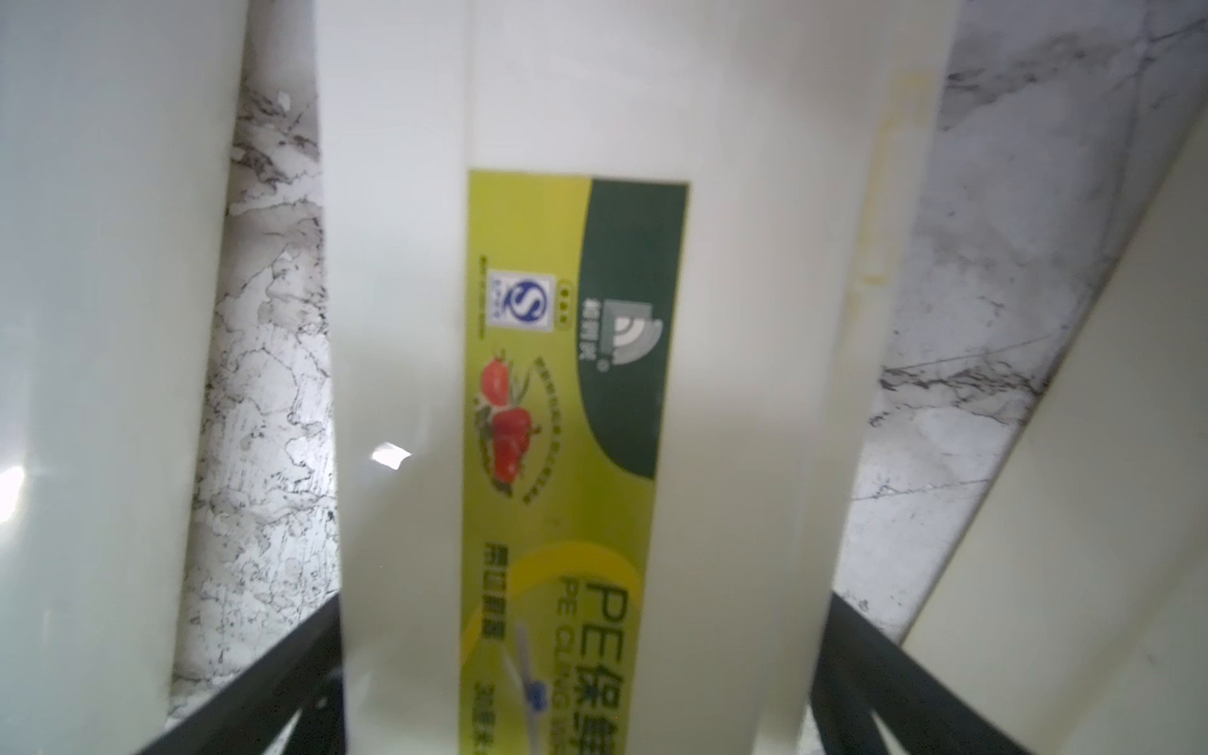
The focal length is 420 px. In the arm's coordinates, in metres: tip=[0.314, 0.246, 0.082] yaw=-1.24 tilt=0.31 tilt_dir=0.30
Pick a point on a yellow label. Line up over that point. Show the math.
Yellow label: pixel (572, 268)
Spot straight below the gripper: (592, 609)
Offset right in the picture ≈ -0.003 m
Offset up in the picture ≈ 0.069 m
Picture right, in the arm's axes = (cos(yaw), sin(yaw)) = (cos(-1.24), sin(-1.24)) = (0.325, -0.946)
Picture up, in the arm's axes = (-sin(yaw), cos(yaw)) = (0.946, 0.325)
Move = offset right * picture right + offset up * picture up = -0.003 * (0.325, -0.946) + 0.069 * (0.946, 0.325) = (0.064, 0.025) m
Target = tip + move = (0.314, 0.246) + (0.064, 0.025) = (0.378, 0.271) m
Length of the move = sqrt(0.064^2 + 0.025^2) = 0.069 m
Already lined up (within 0.02 m)? 0.069 >= 0.02, so no
